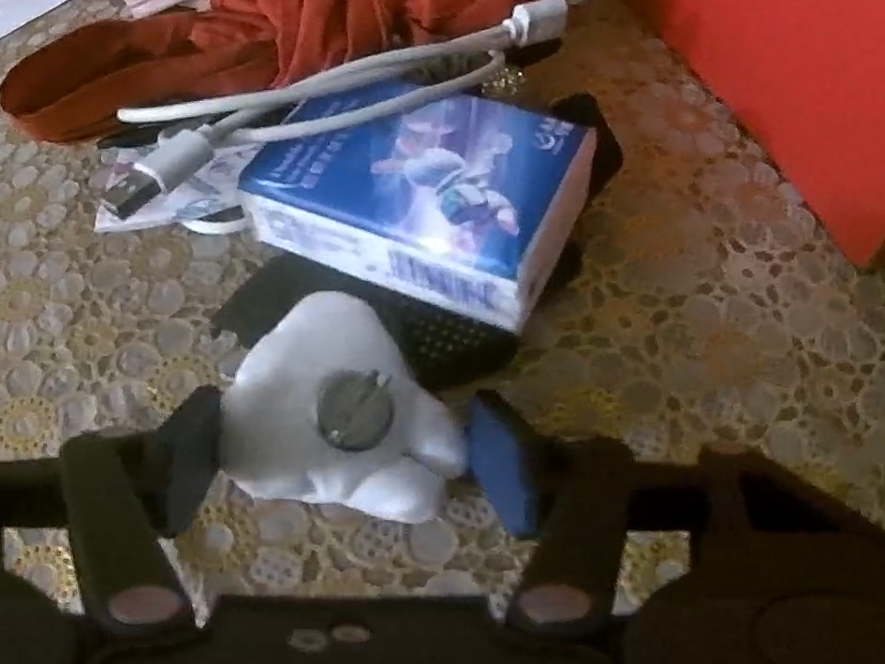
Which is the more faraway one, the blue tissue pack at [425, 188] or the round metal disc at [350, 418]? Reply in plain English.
Of the blue tissue pack at [425, 188] and the round metal disc at [350, 418], the one with the larger depth is the blue tissue pack.
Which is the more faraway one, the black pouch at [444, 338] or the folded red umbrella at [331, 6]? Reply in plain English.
Of the black pouch at [444, 338] and the folded red umbrella at [331, 6], the one with the larger depth is the folded red umbrella.
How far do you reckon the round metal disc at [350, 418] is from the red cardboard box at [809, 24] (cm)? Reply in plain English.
Going straight from the round metal disc at [350, 418] to the red cardboard box at [809, 24] covers 19.0 cm.
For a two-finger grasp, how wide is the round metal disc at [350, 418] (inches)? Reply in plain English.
A grasp on the round metal disc at [350, 418] requires a jaw opening of about 0.6 in.
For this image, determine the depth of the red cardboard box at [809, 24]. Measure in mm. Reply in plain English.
The distance from the camera to the red cardboard box at [809, 24] is 186 mm.
